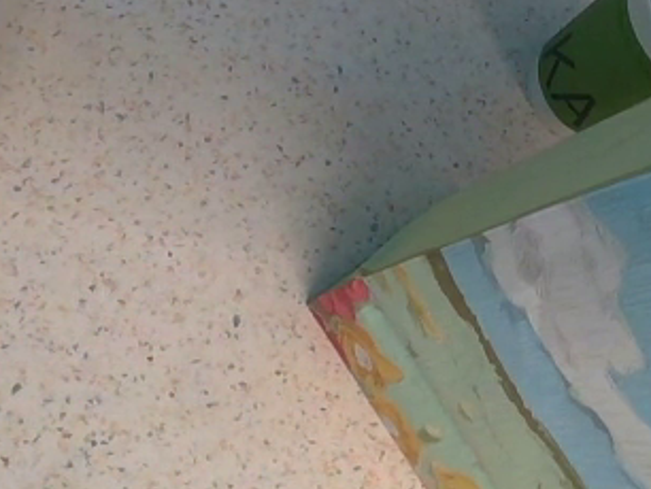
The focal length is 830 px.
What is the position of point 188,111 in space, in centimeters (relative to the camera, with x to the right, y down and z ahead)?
(-6.4, -6.3, 38.5)

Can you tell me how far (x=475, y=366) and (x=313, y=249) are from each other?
0.408 ft

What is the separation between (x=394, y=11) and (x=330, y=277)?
156 millimetres

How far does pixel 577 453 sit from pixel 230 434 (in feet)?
0.505

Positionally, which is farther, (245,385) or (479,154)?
(479,154)

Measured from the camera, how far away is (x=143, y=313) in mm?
357

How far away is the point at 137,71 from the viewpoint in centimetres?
37.9

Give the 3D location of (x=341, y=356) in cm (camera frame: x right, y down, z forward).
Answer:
(0.7, 5.0, 38.7)

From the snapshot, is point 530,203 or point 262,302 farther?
point 262,302

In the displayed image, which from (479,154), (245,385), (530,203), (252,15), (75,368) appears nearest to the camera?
(530,203)

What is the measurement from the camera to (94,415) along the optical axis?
34.0cm

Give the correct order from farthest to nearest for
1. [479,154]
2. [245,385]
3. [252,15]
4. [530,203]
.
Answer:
1. [479,154]
2. [252,15]
3. [245,385]
4. [530,203]

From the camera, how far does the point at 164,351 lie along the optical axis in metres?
0.357

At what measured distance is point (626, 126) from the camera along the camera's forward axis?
258mm

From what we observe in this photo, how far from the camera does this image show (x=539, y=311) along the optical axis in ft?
0.807

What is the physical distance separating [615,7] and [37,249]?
11.43 inches

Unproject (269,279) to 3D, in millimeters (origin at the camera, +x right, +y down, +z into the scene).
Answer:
(-26, 15, 383)

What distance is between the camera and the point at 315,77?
41.7 centimetres

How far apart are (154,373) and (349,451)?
0.095 meters

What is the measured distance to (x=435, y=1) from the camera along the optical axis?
45.9 centimetres

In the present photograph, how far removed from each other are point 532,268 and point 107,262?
191mm

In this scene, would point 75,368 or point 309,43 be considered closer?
point 75,368

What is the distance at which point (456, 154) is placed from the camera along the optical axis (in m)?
0.441
